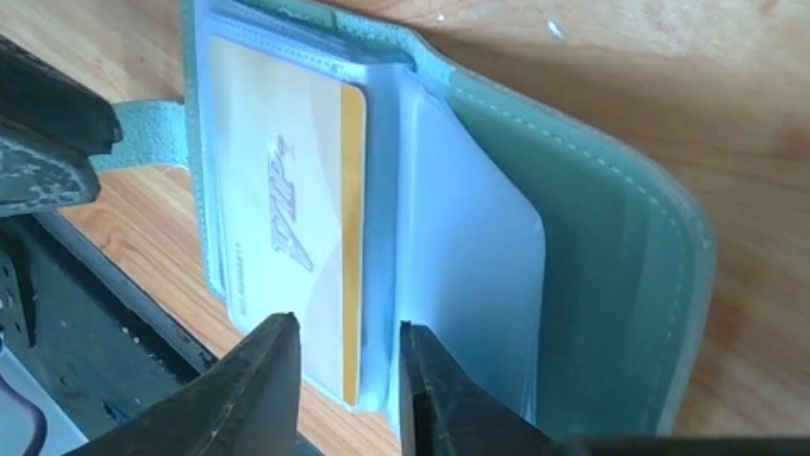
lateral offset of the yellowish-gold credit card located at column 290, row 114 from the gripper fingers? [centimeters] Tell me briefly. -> Probably 1.3cm left.
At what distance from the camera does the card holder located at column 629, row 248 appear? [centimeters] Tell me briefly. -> 11.6cm from the camera.
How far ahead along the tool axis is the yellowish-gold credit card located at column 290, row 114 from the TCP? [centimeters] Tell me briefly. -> The yellowish-gold credit card located at column 290, row 114 is 4.5cm ahead.
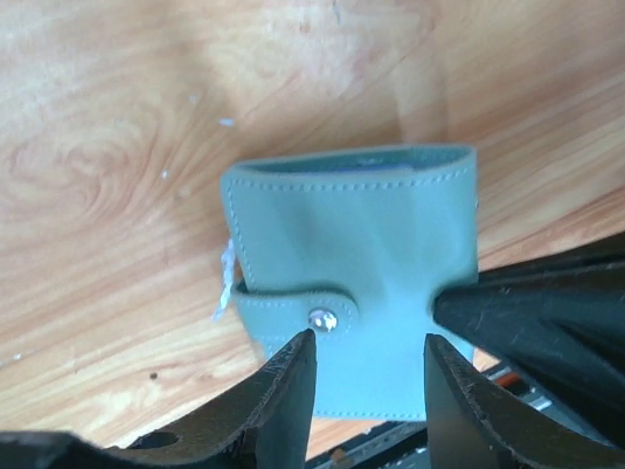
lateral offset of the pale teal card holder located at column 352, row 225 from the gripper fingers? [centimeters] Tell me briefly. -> Probably 0.5cm left.
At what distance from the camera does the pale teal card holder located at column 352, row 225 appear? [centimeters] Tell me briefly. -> 15.1cm from the camera.
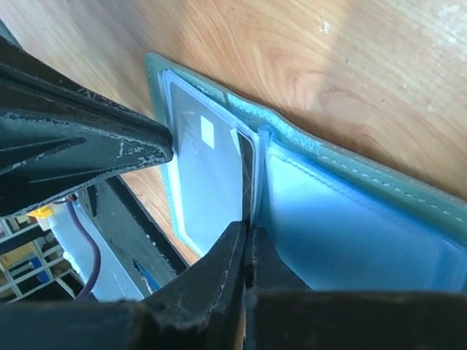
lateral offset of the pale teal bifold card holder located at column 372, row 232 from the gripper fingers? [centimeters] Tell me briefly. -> Probably 3.4cm right.
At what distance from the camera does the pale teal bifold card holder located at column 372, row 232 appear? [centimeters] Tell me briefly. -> 10.3cm from the camera.
